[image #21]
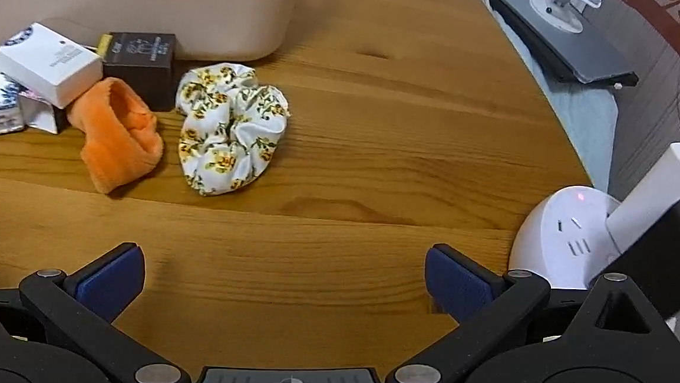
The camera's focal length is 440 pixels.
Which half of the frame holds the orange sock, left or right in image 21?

Left.

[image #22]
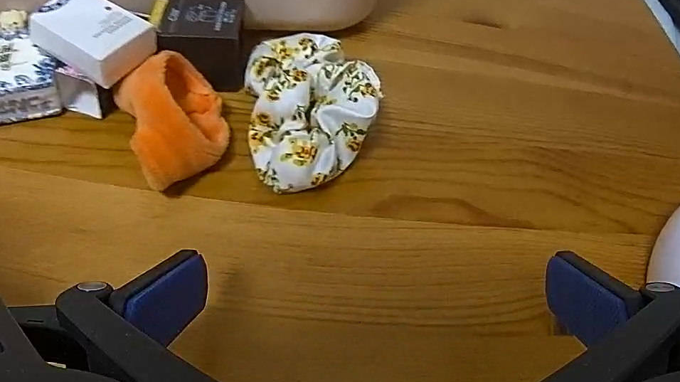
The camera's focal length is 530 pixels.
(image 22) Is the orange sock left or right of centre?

Left.

